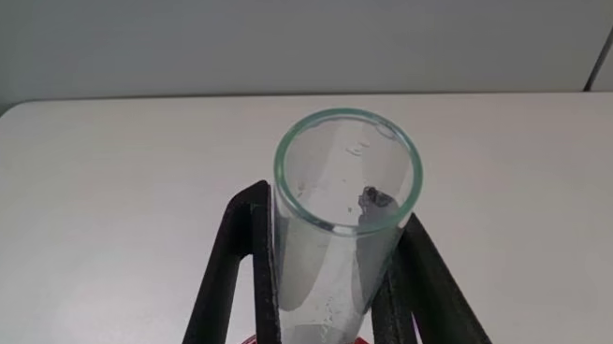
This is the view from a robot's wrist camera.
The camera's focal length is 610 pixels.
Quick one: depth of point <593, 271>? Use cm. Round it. 32 cm
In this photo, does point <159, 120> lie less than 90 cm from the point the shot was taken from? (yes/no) Yes
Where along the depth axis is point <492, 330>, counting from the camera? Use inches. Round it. 12 in
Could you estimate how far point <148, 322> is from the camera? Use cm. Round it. 35 cm
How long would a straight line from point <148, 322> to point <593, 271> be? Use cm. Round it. 25 cm
